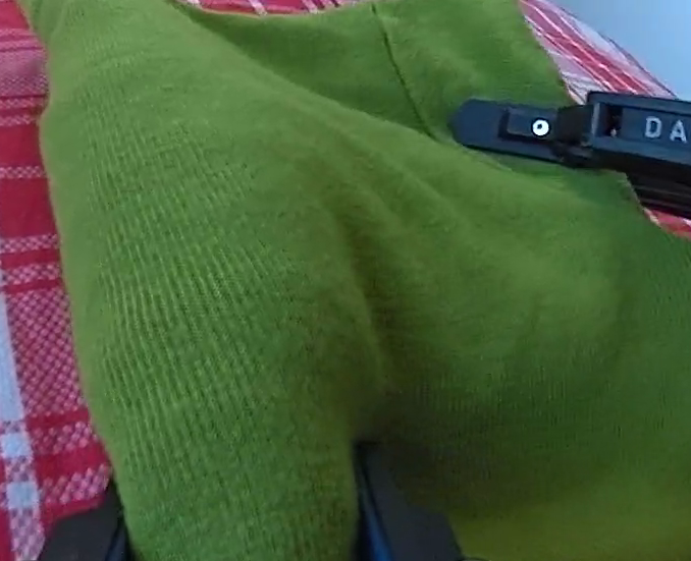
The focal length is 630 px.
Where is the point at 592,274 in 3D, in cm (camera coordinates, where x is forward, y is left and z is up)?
(17.5, -7.4, 0.2)

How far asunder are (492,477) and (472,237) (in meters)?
0.063

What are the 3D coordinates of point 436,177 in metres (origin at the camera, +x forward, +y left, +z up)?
(0.181, -0.027, 0.030)

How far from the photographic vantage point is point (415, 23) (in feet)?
0.805

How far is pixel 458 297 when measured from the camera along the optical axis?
15.3cm

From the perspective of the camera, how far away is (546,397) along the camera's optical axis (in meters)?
0.154

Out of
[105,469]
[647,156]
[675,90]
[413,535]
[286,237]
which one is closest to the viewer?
[413,535]

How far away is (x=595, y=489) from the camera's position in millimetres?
156

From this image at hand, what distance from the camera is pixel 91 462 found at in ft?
0.457

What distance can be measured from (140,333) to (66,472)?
2.29 inches

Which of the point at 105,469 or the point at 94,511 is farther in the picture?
the point at 105,469

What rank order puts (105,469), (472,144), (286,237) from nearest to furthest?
(286,237) → (105,469) → (472,144)

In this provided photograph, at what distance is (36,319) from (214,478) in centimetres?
10.0

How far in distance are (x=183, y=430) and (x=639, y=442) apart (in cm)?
13.2

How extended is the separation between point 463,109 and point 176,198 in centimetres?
14.4

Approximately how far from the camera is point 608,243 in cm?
18.2

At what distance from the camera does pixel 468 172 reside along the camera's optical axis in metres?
0.188

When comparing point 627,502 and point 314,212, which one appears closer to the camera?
point 314,212

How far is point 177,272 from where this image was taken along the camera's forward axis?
4.28 inches

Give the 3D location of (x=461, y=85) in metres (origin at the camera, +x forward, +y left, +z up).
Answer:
(0.233, -0.047, 0.076)

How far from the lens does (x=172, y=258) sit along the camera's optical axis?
0.111 meters

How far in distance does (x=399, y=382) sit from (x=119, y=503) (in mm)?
69
